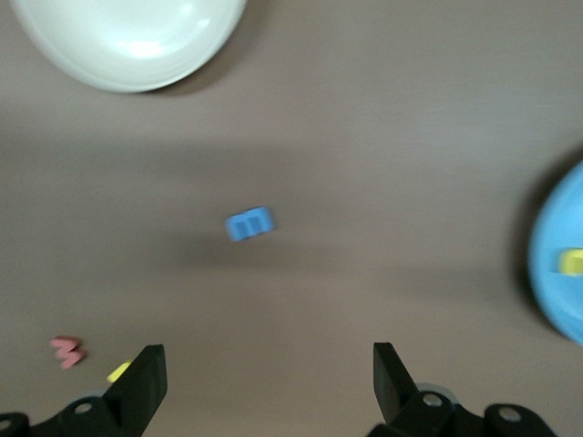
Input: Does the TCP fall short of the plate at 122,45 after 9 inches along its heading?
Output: No
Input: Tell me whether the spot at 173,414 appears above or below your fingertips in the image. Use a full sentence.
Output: The spot at 173,414 appears below the fingertips in the image.
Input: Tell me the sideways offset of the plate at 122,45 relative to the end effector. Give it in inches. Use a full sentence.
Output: Taken left-right from the claw, the plate at 122,45 is located 5.4 inches left.
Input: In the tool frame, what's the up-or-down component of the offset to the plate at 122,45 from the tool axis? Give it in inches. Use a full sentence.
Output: Viewed through the wrist-mounted camera, the plate at 122,45 is displaced vertically from the gripper's boresight by 7.6 inches up.
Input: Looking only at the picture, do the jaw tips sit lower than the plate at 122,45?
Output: Yes.
